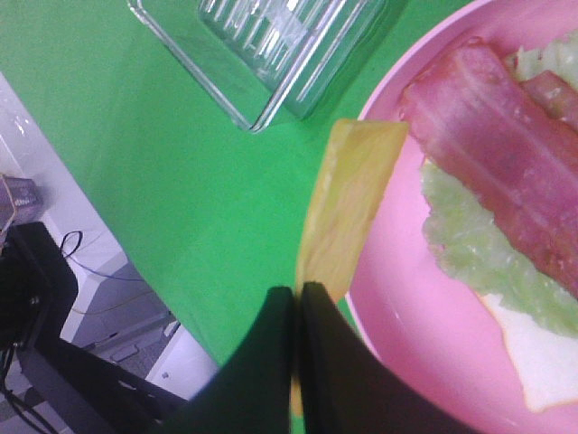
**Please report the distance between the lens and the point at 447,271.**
21.3 centimeters

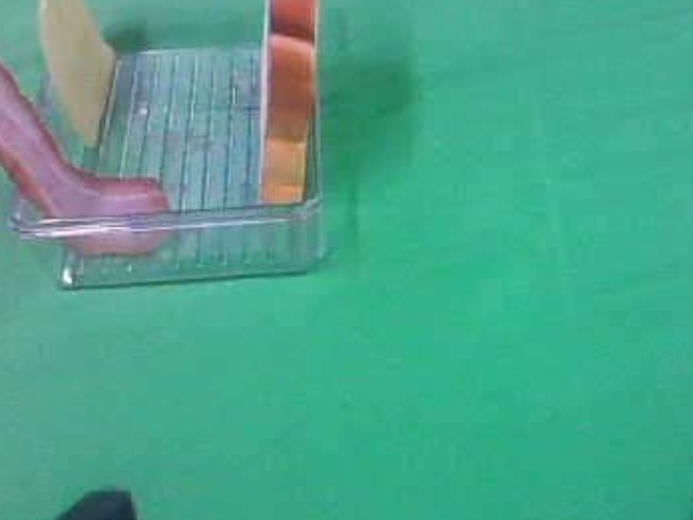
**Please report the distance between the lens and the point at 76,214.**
45.6 centimeters

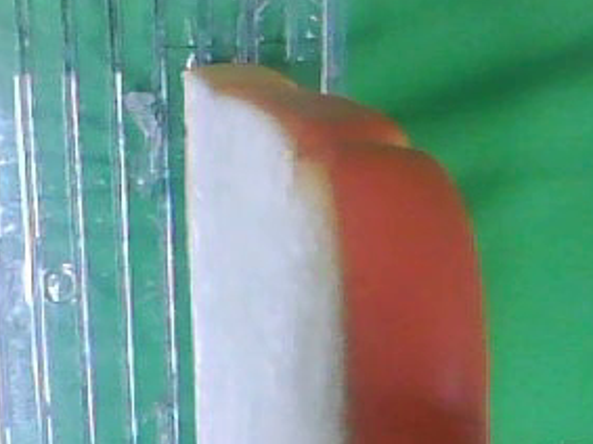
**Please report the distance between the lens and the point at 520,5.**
26.2 centimeters

